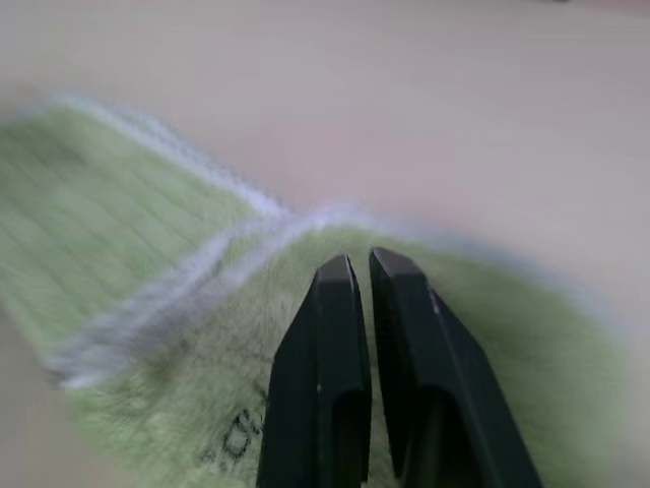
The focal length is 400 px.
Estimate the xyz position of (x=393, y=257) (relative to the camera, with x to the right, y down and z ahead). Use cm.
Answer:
(1.6, 0.3, 8.6)

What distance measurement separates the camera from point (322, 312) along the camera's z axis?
70 mm

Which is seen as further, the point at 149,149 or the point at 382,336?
the point at 149,149

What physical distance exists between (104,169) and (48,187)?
0.094 ft

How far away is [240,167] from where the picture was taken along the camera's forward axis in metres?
0.203

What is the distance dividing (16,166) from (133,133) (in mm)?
64

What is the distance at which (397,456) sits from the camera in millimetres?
69

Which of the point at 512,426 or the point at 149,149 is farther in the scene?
the point at 149,149

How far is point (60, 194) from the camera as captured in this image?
19.9 cm

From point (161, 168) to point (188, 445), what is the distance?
147 millimetres

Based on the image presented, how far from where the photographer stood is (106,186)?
0.655ft

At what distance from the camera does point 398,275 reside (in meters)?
0.076

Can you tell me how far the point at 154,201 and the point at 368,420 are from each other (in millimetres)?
158

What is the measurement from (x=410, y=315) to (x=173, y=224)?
13.6cm

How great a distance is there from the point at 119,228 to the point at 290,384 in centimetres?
14.6

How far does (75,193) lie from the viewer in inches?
7.80

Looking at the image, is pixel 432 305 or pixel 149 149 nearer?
pixel 432 305

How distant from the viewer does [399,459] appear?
0.068m

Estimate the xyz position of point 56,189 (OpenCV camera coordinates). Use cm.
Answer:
(-13.4, -2.7, 20.2)

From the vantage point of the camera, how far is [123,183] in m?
0.200

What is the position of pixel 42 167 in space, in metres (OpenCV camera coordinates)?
(-0.151, -0.041, 0.216)
